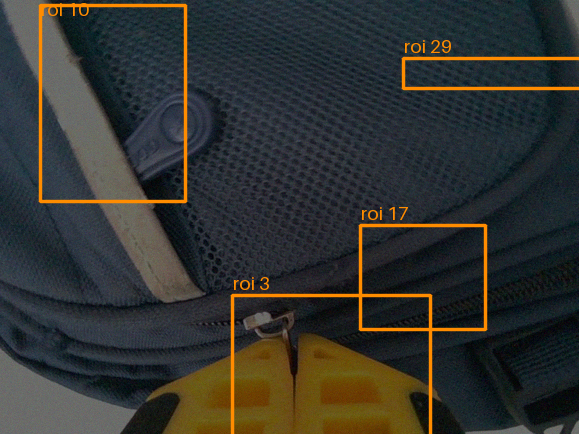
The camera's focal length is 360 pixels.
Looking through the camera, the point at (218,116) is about 3 inches away.
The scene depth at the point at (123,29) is 3 inches.
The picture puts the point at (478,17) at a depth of 3 inches.
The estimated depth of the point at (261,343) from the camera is 3 inches.
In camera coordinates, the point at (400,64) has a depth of 3 inches.
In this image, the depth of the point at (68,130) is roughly 3 inches.
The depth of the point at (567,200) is 3 inches.
